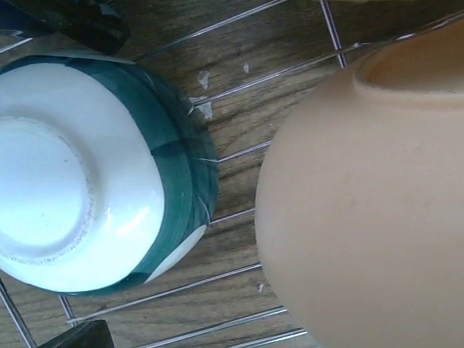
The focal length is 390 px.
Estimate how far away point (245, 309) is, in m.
0.246
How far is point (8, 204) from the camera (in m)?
0.148
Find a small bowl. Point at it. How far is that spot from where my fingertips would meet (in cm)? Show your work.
Where the fingertips would meet: at (293, 342), depth ≈ 9.5 cm
Small bowl: at (93, 173), depth ≈ 14.8 cm
Forward = object depth - fingertip depth = 14.8 - 9.5 = 5.3 cm
Right of the fingertips ≈ -7.6 cm
Down from the fingertips ≈ -4.5 cm
Straight-line distance = sqrt(forward^2 + right^2 + down^2) = sqrt(5.3^2 + (-7.6)^2 + (-4.5)^2) = 10.3 cm
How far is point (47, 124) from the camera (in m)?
0.141
